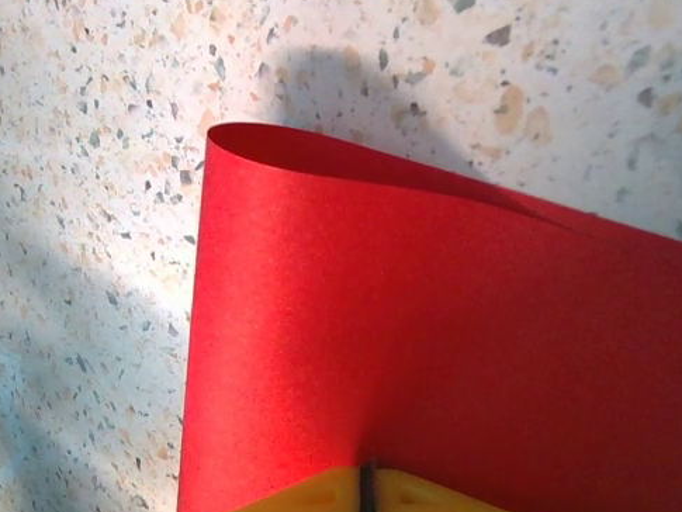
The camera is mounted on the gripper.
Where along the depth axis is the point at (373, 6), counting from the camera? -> About 7.6 cm.
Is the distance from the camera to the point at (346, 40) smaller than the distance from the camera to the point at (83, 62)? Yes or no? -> Yes.
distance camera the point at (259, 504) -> About 7.3 cm.
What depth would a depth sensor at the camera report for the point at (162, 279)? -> About 11.5 cm.
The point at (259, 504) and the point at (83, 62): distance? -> About 9.4 cm.
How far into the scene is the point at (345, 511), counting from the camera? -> About 7.0 cm.
